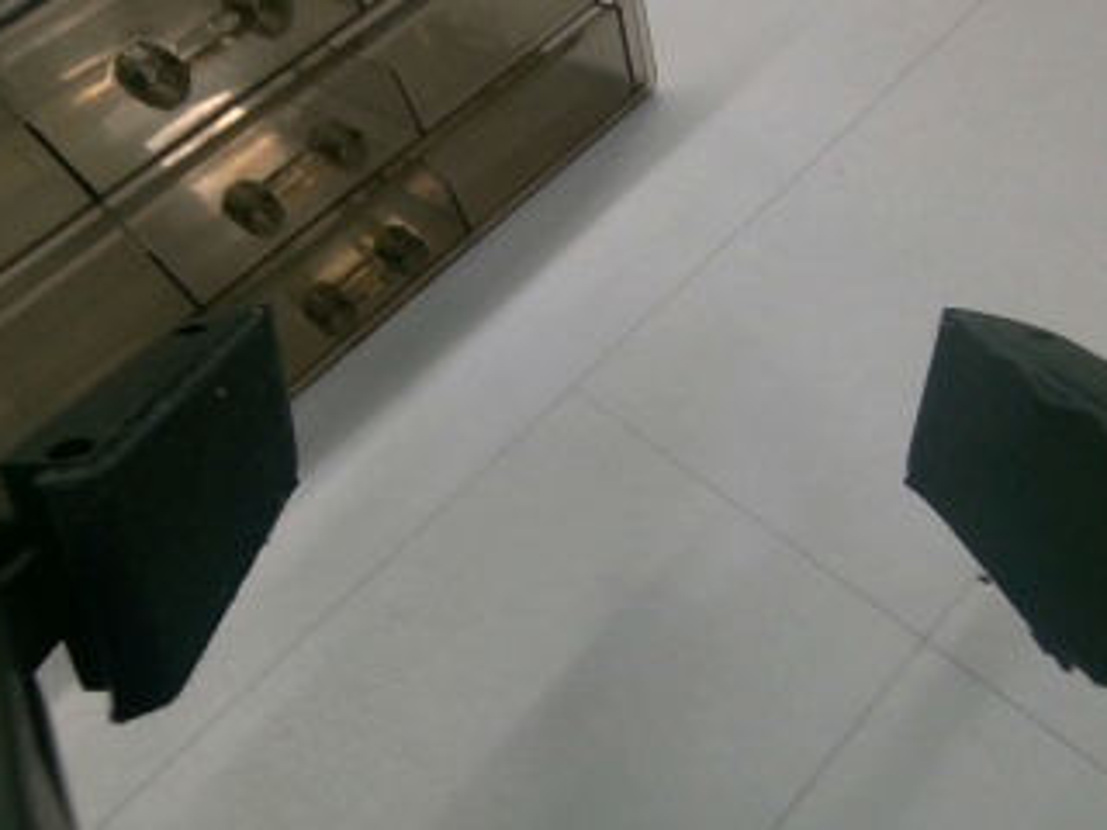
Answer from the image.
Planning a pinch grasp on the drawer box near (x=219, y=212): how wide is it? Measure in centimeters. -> 2.6 cm.
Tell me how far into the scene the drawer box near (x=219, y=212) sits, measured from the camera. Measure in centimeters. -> 16.4 cm.
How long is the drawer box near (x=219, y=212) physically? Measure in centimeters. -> 6.7 cm.
